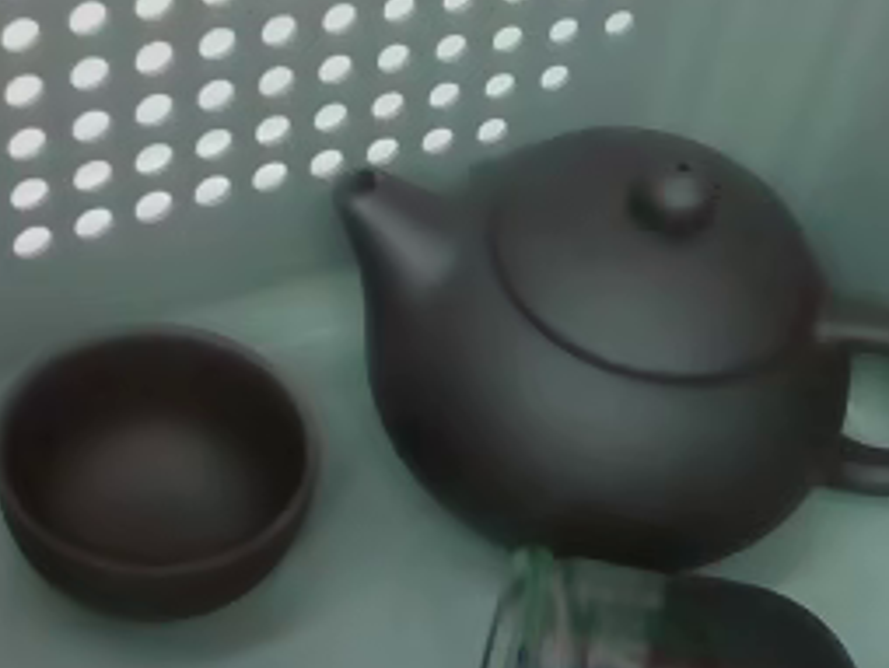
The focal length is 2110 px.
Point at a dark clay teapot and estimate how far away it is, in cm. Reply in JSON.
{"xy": [610, 382], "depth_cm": 33.2}
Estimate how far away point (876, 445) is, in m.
0.375
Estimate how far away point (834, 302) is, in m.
0.358
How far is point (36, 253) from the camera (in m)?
0.340
